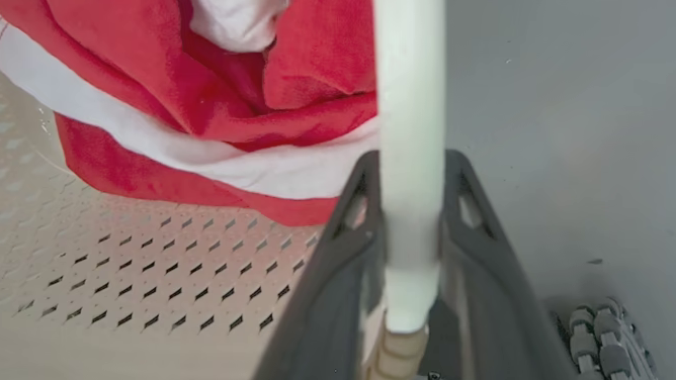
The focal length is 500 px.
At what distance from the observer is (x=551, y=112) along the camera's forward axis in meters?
0.477

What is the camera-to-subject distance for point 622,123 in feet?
1.502

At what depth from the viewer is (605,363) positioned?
457mm

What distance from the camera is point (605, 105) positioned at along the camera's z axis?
1.491ft

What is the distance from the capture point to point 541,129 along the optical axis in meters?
0.489

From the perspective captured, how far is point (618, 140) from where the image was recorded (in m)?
0.468

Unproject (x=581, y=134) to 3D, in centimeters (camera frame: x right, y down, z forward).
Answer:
(24.5, -5.5, 47.8)

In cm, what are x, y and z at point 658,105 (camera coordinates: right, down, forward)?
(30.5, -7.9, 43.8)

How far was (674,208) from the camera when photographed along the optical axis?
483mm

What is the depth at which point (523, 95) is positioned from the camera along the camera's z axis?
47.6cm

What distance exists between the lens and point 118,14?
0.200 meters

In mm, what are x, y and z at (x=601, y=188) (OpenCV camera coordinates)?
(276, 0, 498)
